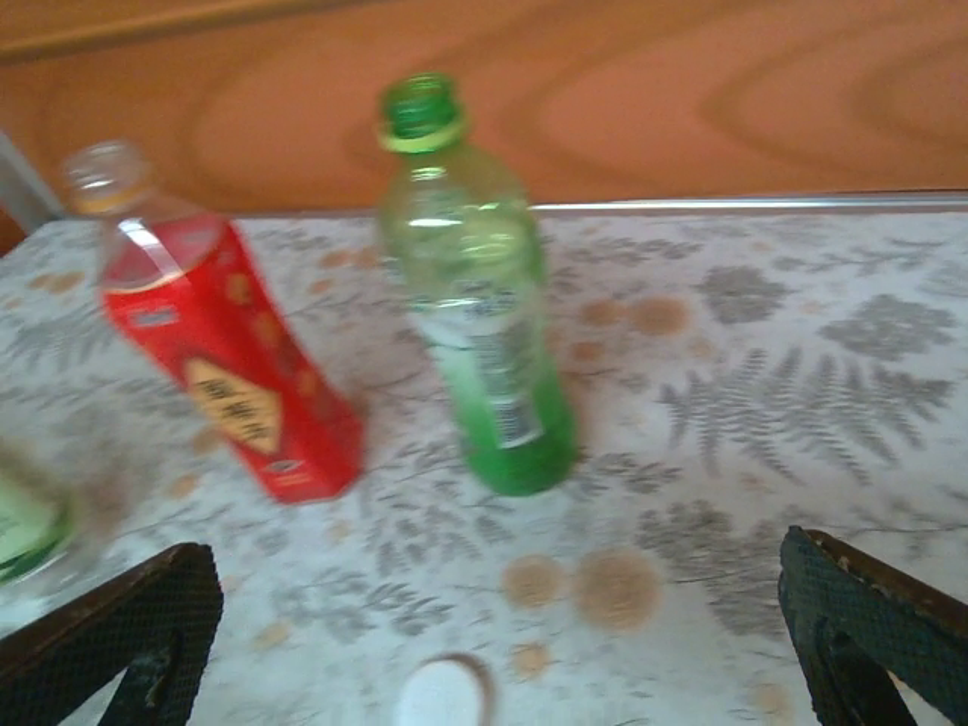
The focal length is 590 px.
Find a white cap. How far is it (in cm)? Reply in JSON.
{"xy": [442, 694], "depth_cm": 26.2}
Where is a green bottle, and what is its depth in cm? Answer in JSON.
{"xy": [477, 333], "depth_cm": 24.3}
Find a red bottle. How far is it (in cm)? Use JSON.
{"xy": [227, 378], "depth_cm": 27.5}
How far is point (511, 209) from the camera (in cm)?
22.5
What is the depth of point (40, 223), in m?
0.785
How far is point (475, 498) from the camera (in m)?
0.340
